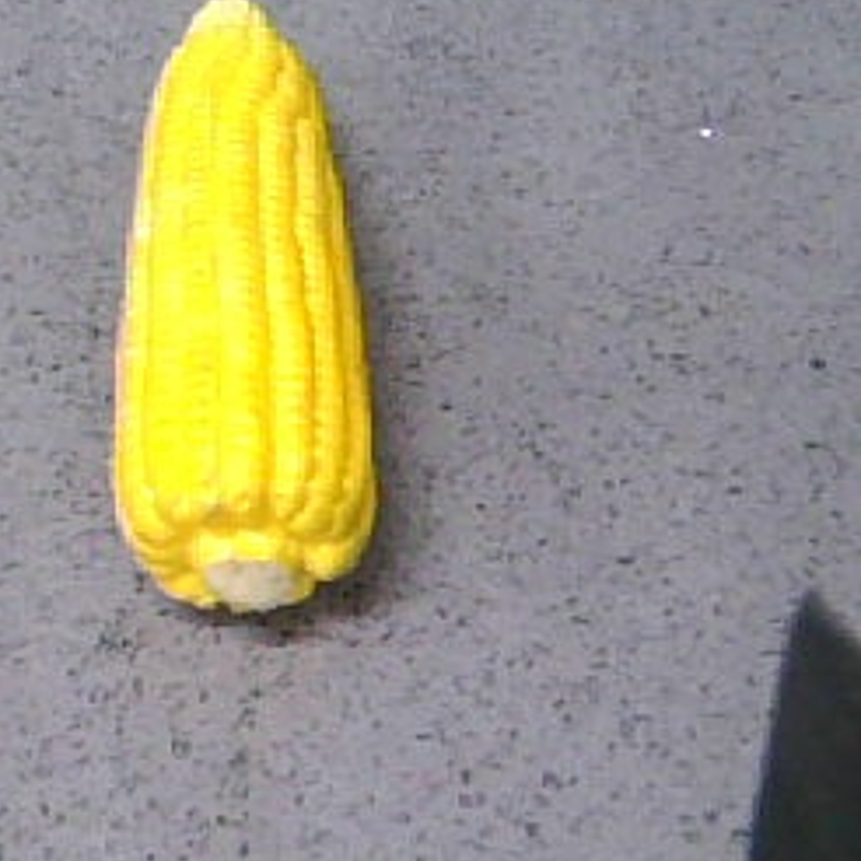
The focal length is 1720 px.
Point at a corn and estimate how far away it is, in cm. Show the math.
Location: (243, 386)
Opposite edges: (124, 304), (358, 304)
Apparent span = 358 − 124 = 234 px
Real span ≈ 4.9 cm
Distance = focal length × real span ÷ apparent span = 1720 × 4.9 ÷ 234 = 36.0 cm
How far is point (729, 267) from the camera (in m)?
0.410
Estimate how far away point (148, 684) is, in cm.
33.6
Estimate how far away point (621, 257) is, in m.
0.414
